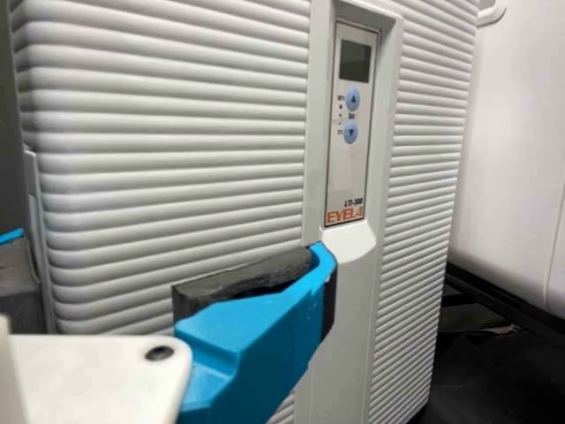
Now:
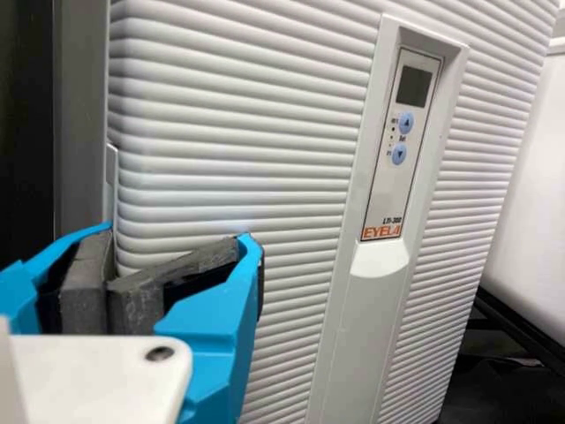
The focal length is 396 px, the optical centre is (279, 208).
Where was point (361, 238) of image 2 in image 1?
[325, 224]
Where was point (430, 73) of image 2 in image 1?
[369, 47]
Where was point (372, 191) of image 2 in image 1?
[328, 173]
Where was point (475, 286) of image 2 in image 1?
[444, 261]
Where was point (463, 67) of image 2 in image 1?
[400, 39]
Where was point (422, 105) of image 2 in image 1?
[366, 80]
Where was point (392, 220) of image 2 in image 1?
[353, 201]
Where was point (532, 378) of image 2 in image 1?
[511, 345]
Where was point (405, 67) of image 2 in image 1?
[343, 41]
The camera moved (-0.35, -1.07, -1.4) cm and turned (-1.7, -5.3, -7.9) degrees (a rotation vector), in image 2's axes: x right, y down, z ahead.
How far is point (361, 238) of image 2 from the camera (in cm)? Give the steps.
Match in image 1: (325, 224)
Lens distortion: small
Without the rotation = (325, 224) rotated by (1.7, 5.3, 7.9) degrees = (361, 221)
Shift in y = 221 - 238 = -17 px
Pixels from centre = 221 - 208 = 13 px
Depth = (focal length * move down - pixels from centre * move ahead) / shift = (396 * (-1.07) - 13 * (-1.4)) / (-17) = (-423.72 - (-18.2)) / (-17) = -405.52 / (-17) = 23.9 cm
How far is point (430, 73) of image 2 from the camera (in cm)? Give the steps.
Match in image 1: (369, 47)
Lens distortion: small
Without the rotation = (369, 47) rotated by (1.7, 5.3, 7.9) degrees = (433, 45)
Shift in y = 45 - 73 = -28 px
Pixels from centre = 45 - 208 = -163 px
Depth = (focal length * move down - pixels from centre * move ahead) / shift = (396 * (-1.07) - (-163) * (-1.4)) / (-28) = (-423.72 - 228.2) / (-28) = -651.92 / (-28) = 23.3 cm
